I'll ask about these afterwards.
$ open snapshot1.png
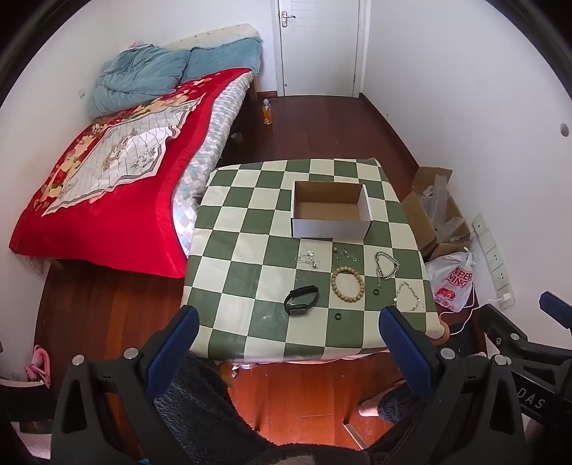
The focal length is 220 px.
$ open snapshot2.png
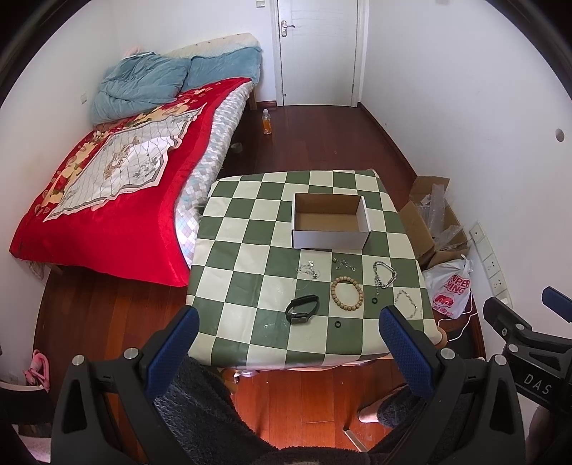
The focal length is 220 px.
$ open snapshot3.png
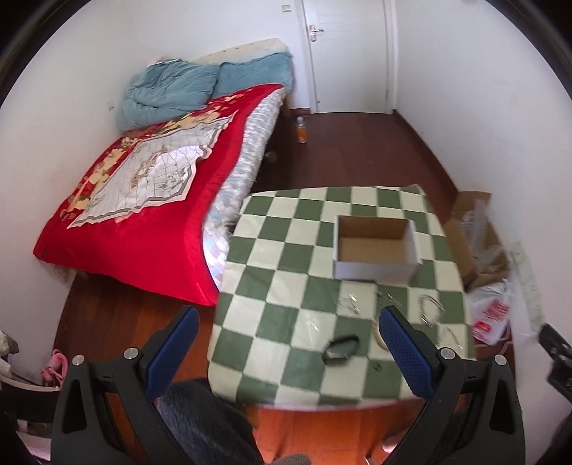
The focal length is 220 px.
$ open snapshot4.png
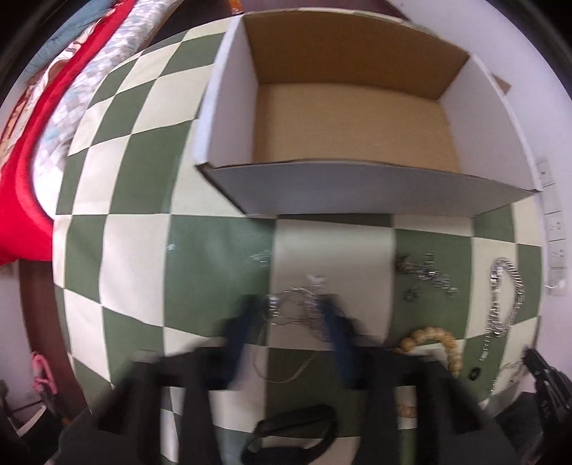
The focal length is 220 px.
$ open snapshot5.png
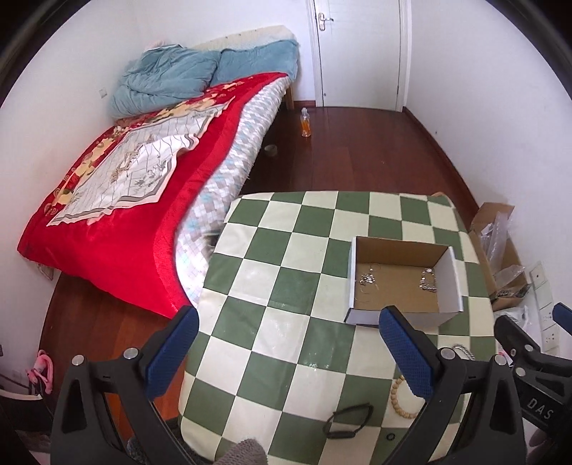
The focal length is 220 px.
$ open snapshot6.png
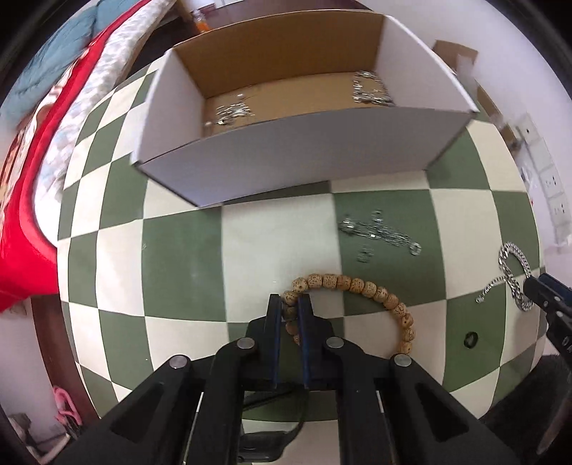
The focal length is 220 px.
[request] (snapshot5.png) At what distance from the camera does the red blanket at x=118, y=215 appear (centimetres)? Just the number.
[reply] 46.5
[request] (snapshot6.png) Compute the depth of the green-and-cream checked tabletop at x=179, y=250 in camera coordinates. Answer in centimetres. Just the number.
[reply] 14.7
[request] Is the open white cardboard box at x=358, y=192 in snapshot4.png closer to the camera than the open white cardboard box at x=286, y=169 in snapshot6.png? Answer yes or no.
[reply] yes
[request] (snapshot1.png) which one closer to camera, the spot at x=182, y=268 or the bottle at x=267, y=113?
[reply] spot at x=182, y=268
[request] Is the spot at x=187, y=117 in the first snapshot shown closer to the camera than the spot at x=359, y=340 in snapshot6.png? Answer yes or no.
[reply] no
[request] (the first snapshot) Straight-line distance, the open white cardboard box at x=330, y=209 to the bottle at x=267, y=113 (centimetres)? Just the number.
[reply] 148.3
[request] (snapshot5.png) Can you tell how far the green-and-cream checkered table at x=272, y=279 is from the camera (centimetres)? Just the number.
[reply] 38.8
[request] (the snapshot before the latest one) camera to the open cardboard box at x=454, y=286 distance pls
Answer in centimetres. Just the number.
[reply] 26.7
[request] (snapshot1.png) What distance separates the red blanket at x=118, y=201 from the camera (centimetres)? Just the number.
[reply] 55.6
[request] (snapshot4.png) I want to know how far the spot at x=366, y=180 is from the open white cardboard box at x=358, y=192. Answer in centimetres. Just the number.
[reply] 1.5
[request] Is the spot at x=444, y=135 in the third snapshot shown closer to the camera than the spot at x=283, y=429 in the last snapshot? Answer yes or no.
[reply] no
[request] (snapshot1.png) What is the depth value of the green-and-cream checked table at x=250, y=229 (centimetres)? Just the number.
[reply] 54.1
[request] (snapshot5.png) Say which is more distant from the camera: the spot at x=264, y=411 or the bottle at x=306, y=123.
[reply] bottle at x=306, y=123
